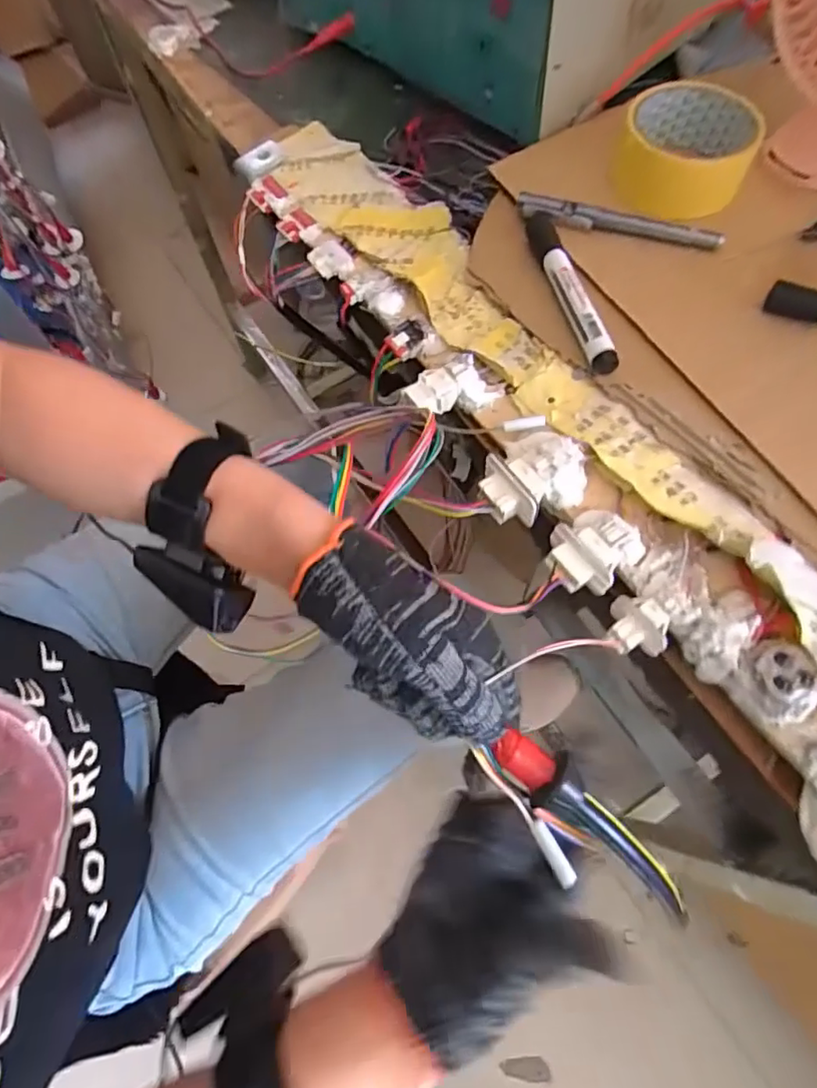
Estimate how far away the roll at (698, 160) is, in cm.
41.3
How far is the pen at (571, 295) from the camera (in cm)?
37.7
